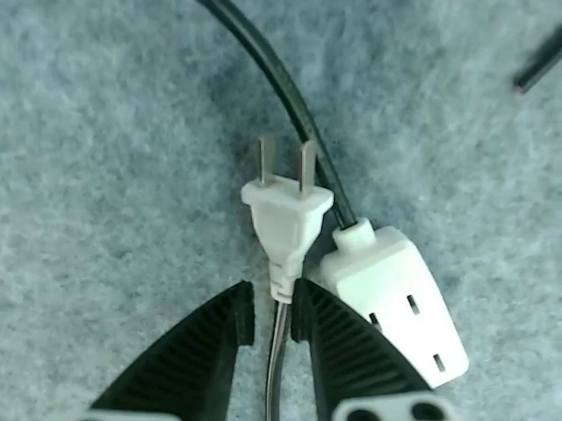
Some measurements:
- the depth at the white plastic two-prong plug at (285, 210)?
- 9.9 centimeters
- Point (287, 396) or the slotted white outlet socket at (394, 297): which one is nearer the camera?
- the slotted white outlet socket at (394, 297)
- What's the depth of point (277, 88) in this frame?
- 9.5 centimeters
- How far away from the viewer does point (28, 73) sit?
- 10.4 centimeters
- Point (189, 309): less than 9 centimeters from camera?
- nope
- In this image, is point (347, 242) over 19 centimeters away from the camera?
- nope
